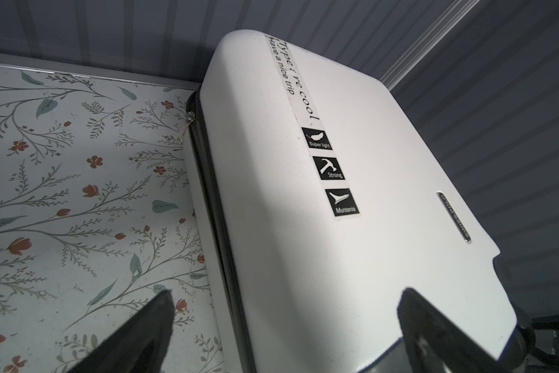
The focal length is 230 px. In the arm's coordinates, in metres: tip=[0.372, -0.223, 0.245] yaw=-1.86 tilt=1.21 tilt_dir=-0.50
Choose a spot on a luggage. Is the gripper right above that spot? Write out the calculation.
Luggage: pixel (348, 214)
Where the gripper would land: (183, 348)
Error right in the image ≈ 0.061 m
Error up in the image ≈ 0.063 m
Image right, in the arm's axes = (cos(yaw), sin(yaw)) = (cos(-1.86), sin(-1.86)) = (-0.285, -0.958)
Image up, in the arm's axes = (-sin(yaw), cos(yaw)) = (0.958, -0.285)
Move = error right * image right + error up * image up = 0.061 * (-0.285, -0.958) + 0.063 * (0.958, -0.285) = (0.043, -0.076) m
Target = tip + move = (0.372, -0.223) + (0.043, -0.076) = (0.415, -0.299) m
Length of the move = sqrt(0.043^2 + (-0.076)^2) = 0.087 m
Lined up (within 0.02 m)? 0.087 >= 0.02, so no
